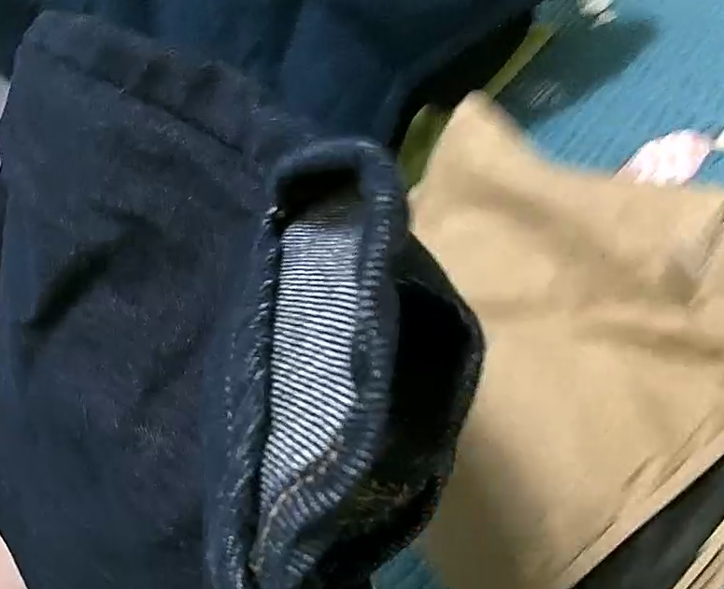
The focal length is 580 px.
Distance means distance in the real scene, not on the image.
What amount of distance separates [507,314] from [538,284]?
2.1 centimetres

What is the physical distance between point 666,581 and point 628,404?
2.84 inches

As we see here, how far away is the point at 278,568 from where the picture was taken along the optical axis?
0.066m

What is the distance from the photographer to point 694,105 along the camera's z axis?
0.271m

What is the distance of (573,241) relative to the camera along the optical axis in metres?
0.263

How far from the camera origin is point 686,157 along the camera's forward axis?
25.4 cm

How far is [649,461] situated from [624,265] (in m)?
0.088

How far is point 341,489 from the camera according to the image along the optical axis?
6.4 cm

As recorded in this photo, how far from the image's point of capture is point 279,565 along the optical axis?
6.6cm

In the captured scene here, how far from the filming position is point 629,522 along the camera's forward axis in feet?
0.596

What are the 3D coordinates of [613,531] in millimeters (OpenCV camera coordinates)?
(94, 81, 184)

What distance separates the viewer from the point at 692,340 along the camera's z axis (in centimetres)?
21.3

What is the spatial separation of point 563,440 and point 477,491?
4.2cm

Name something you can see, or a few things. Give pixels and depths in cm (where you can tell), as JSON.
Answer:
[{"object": "folded trousers", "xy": [602, 328], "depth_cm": 23.8}, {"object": "jeans", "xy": [144, 328]}]

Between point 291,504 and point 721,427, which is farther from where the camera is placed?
point 721,427

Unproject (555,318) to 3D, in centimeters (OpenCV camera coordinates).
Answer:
(8.7, 0.8, 25.2)
